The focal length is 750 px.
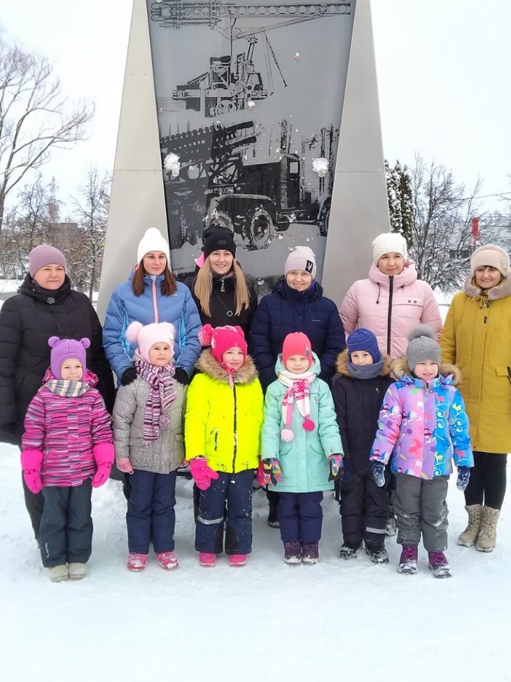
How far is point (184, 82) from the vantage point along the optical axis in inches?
205

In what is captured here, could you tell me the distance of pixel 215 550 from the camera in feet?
13.8

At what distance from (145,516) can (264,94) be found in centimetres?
298

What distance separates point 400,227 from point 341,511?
52.2ft

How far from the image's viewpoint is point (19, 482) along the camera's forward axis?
5683mm

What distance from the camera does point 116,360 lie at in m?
4.25

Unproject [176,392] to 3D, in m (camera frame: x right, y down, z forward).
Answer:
(-0.43, 0.28, 4.10)

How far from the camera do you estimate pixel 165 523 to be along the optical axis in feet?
13.4

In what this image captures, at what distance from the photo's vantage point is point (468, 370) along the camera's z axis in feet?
14.9

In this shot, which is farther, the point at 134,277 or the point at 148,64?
the point at 148,64

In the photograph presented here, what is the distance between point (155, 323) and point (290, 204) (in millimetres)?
1606

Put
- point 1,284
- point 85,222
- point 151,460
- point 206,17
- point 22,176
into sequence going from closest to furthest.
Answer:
point 151,460 < point 206,17 < point 22,176 < point 85,222 < point 1,284

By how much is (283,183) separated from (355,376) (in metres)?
1.67

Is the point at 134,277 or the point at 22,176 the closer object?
the point at 134,277

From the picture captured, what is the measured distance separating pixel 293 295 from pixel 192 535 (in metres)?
1.62

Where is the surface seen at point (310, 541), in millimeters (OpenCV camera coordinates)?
(300, 1097, 4197)

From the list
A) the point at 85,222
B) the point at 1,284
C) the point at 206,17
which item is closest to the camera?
the point at 206,17

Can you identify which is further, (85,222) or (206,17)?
(85,222)

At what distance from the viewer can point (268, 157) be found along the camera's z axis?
17.2 ft

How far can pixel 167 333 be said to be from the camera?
4.06m

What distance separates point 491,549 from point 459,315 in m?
1.38

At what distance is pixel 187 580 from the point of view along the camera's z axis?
12.8ft

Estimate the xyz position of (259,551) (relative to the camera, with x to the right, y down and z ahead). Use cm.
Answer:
(2, 122, 442)
